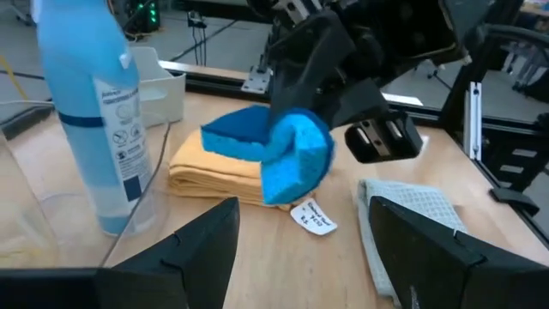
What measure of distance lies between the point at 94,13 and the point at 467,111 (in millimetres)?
593

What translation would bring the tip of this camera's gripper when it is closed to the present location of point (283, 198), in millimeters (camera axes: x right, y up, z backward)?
(-7, -2, -33)

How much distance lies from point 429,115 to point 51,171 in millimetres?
669

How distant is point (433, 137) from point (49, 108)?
69.5 centimetres

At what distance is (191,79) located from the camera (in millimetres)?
621

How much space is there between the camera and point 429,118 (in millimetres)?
584

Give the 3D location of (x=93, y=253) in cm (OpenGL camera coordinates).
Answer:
(-17.2, -9.0, -25.9)

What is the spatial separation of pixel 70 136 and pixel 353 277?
0.898 ft

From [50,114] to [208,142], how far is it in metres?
0.447

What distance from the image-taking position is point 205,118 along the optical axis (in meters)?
0.505

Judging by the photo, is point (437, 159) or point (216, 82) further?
point (216, 82)

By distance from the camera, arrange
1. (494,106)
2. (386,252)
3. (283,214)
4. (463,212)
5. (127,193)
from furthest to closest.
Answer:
(494,106) > (463,212) > (283,214) > (127,193) > (386,252)

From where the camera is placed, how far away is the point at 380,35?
0.182 metres

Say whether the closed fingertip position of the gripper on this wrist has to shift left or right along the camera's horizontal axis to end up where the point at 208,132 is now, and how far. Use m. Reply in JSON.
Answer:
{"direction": "left", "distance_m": 0.049}

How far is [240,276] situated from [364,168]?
0.259 meters

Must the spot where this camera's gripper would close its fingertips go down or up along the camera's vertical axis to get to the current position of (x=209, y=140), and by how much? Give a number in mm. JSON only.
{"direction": "up", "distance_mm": 29}

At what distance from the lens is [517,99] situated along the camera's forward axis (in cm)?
308.1

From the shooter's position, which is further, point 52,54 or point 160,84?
point 160,84

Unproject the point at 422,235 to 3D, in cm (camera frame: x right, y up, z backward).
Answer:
(3.9, -2.1, -7.3)

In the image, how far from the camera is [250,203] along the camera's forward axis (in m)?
0.336

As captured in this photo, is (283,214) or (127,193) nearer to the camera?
(127,193)

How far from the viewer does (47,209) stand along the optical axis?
0.975 ft

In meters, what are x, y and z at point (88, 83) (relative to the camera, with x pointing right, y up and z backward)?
(-0.128, 0.050, -0.188)

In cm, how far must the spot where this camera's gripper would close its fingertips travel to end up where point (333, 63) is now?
9.6

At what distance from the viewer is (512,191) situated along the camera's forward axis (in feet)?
1.335

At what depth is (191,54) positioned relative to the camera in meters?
3.261

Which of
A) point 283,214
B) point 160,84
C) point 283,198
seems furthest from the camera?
point 160,84
